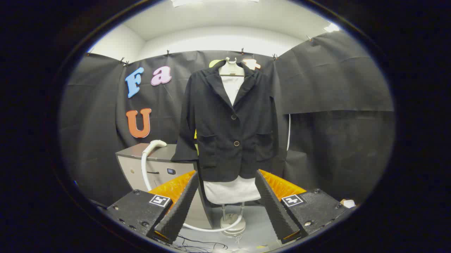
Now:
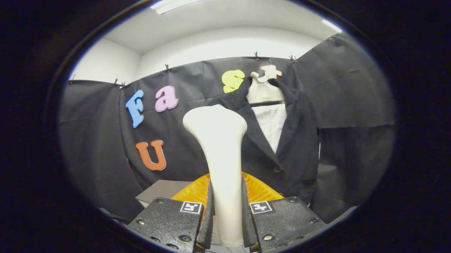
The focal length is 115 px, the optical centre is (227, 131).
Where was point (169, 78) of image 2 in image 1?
[168, 60]
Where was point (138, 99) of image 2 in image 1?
[138, 74]
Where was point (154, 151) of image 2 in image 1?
[141, 118]
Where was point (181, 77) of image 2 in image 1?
[177, 61]
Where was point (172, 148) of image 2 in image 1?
[158, 116]
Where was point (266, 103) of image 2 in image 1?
[231, 75]
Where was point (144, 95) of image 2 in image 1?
[144, 71]
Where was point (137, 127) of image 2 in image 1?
[132, 97]
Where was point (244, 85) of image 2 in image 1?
[218, 64]
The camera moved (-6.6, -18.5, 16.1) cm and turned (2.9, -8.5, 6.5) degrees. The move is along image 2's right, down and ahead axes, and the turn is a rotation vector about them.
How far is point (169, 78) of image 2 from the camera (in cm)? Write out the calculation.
Same point in image 1: (168, 60)
Lens distortion: too large to triangulate
Estimated depth ≈ 74.7 cm
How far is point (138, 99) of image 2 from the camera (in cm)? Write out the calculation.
Same point in image 1: (138, 74)
Lens distortion: too large to triangulate
Estimated depth ≈ 71.7 cm
